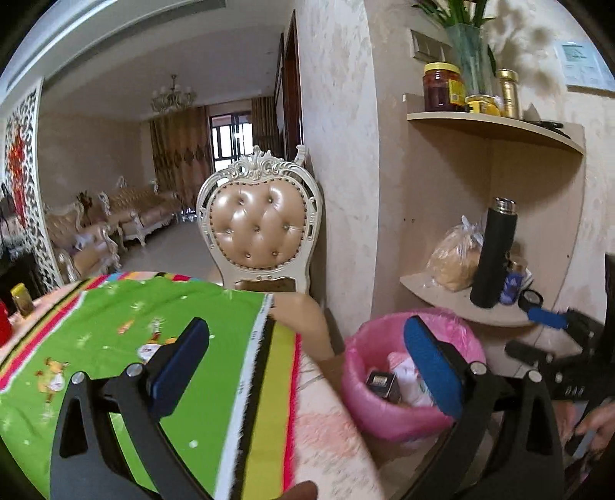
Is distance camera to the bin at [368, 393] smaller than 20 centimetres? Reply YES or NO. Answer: NO
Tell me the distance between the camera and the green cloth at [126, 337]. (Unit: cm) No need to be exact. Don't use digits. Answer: thirty-seven centimetres
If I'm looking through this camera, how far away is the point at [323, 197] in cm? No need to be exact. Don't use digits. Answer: ninety-eight centimetres
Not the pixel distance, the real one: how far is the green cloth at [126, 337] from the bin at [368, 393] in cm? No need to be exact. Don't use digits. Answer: forty-eight centimetres
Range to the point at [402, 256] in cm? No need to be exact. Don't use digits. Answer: fifty-one centimetres
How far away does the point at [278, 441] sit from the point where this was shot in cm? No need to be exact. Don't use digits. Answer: twenty-two centimetres
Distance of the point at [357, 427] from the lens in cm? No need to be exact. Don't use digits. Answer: twenty-seven centimetres
